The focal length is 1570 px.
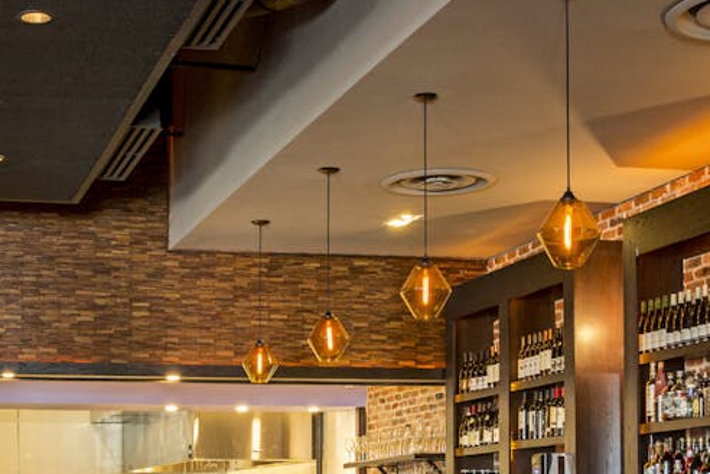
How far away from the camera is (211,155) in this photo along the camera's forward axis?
418 inches

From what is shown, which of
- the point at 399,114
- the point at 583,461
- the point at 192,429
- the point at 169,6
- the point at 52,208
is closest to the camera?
the point at 169,6

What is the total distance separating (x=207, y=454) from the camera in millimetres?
15750

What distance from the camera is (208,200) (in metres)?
10.5

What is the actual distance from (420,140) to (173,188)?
419 cm

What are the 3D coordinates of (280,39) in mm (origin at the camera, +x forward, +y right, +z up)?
(8735, -401, 1071)

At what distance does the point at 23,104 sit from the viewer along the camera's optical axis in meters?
8.03

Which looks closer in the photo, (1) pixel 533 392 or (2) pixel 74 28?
(2) pixel 74 28

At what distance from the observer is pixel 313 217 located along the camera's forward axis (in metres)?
10.5

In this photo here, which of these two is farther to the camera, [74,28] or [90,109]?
[90,109]

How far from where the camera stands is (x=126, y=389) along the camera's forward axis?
13743 millimetres

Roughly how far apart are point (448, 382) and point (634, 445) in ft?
10.4

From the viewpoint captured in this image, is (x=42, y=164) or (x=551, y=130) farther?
(x=42, y=164)

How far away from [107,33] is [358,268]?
5.91 metres

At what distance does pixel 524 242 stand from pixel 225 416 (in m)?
5.44

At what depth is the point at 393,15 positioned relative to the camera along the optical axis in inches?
259

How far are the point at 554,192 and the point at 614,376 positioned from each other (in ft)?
3.99

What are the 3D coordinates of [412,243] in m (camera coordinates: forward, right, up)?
(11.54, 0.42, -0.05)

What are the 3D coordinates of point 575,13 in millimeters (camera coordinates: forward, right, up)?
(5994, 836, 843)

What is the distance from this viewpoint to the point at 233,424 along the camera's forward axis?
627 inches

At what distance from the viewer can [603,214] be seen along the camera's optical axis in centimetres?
1014

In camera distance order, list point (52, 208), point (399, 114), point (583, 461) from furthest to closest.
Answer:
1. point (52, 208)
2. point (583, 461)
3. point (399, 114)

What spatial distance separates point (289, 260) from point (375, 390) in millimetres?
2443
